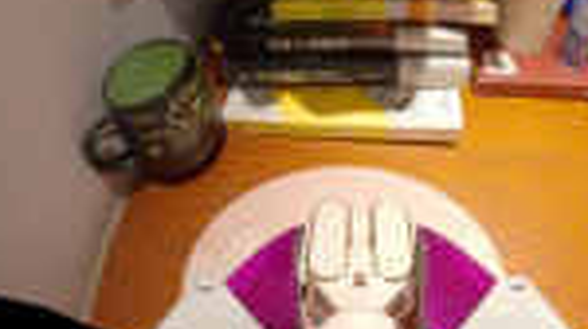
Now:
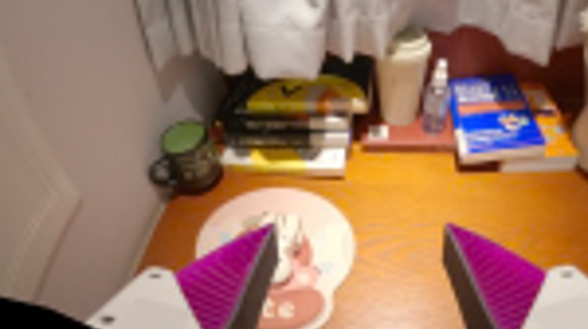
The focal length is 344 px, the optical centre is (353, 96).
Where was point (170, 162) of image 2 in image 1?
[121, 126]
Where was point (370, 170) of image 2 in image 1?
[494, 127]
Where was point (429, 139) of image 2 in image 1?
[573, 77]
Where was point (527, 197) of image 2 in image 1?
out of view
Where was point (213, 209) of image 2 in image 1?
[211, 213]
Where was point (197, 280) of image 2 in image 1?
on the gripper
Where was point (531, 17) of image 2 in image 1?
out of view
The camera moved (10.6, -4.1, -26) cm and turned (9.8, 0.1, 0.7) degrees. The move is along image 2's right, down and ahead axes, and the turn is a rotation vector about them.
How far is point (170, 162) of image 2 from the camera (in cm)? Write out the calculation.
Same point in image 1: (121, 126)
Lens distortion: too large to triangulate
Depth ≈ 46.8 cm
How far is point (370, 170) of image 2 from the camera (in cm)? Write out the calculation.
Same point in image 1: (494, 127)
Lens distortion: too large to triangulate
Depth ≈ 55.1 cm
